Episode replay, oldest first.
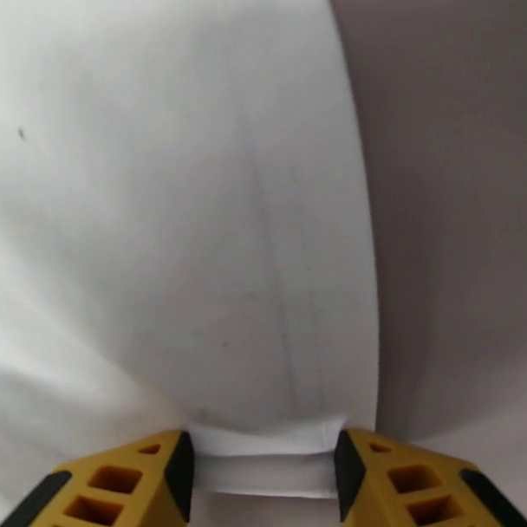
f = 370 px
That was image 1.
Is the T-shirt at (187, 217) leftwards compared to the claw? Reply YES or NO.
YES
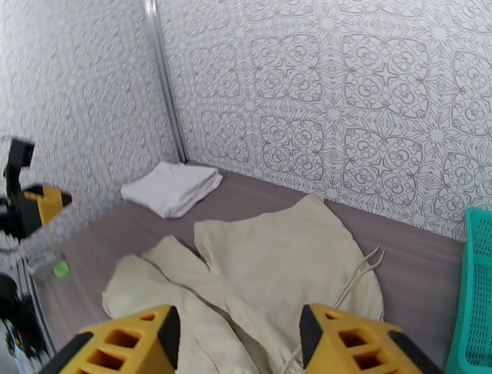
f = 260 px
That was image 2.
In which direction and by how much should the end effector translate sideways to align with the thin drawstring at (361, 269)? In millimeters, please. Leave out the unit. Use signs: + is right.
+214
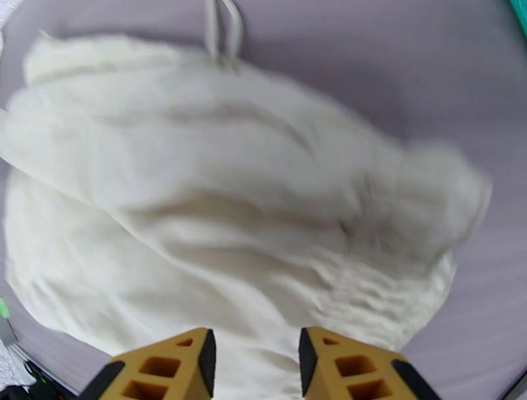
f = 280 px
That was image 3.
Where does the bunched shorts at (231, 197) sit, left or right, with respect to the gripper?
left
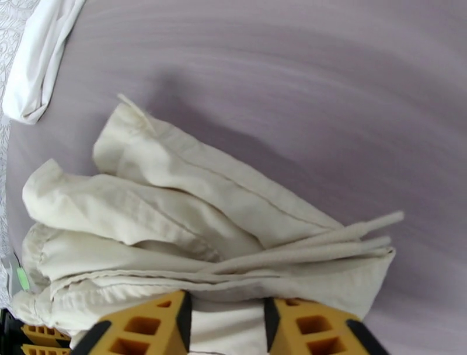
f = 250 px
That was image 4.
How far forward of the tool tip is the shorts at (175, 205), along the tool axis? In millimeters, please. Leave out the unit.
24
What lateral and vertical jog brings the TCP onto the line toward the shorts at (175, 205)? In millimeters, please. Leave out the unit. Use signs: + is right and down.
[-25, -31]
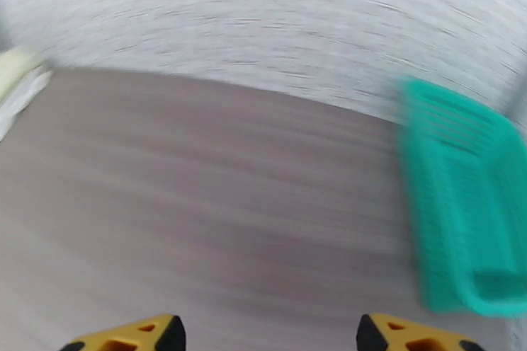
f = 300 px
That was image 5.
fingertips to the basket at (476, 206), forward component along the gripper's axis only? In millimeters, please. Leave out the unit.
277
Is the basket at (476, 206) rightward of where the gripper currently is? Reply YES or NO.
YES
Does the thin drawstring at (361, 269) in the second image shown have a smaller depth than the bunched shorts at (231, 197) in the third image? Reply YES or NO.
NO
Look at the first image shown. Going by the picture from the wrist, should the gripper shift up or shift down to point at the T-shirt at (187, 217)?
up
